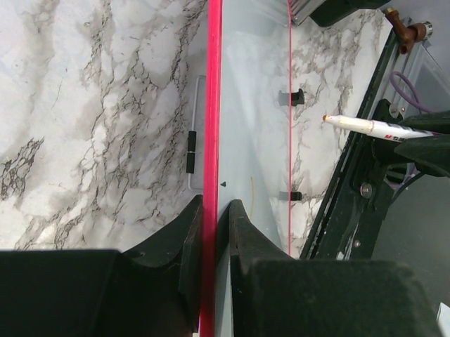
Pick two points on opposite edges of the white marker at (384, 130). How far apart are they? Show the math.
Actual span: about 5.9 cm
Opposite edges: (322, 118), (418, 137)
Apparent span = sqrt((418 - 322)^2 + (137 - 118)^2) = 98 px
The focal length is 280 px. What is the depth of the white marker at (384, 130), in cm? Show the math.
Depth = focal length * actual span / apparent span = 280 * 5.9 / 98 = 16.9 cm
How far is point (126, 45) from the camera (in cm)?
32.9
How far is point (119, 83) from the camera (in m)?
0.32
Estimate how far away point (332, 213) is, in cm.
46.7
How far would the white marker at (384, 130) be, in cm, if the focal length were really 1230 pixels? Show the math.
Depth = focal length * actual span / apparent span = 1230 * 5.9 / 98 = 74.1 cm
